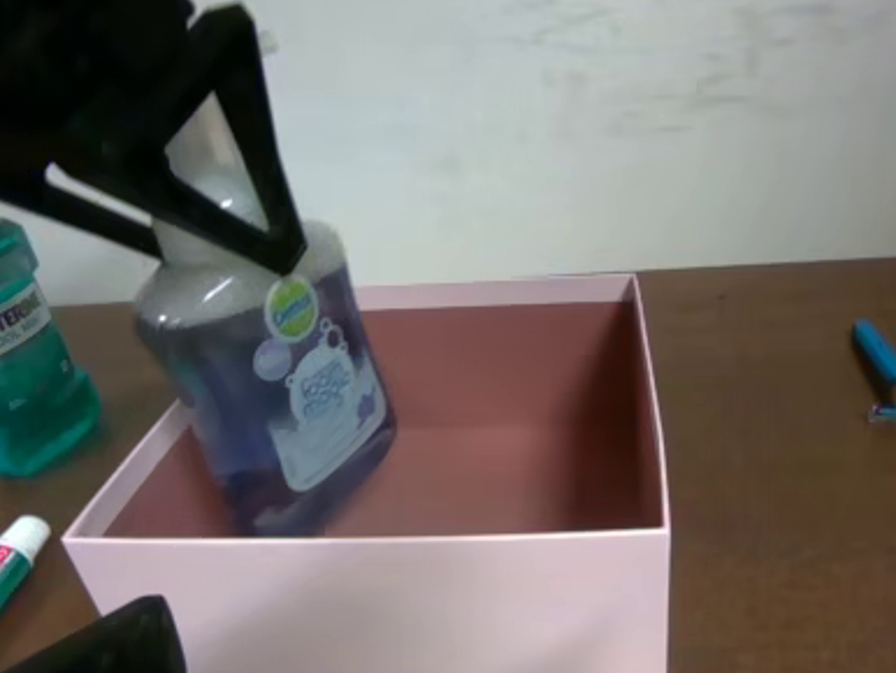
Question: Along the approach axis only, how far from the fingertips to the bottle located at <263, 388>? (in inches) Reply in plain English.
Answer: The bottle located at <263, 388> lies ahead of the gripper tips, along the gripper axis, by 6.7 in.

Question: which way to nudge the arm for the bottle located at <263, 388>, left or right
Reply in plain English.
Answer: The lateral correction needed for the bottle located at <263, 388> is to the left.

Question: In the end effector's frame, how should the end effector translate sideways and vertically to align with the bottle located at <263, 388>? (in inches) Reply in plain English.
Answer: Aligning the claw with the bottle located at <263, 388> in the gripper frame takes 4.0 in left and 2.0 in down.

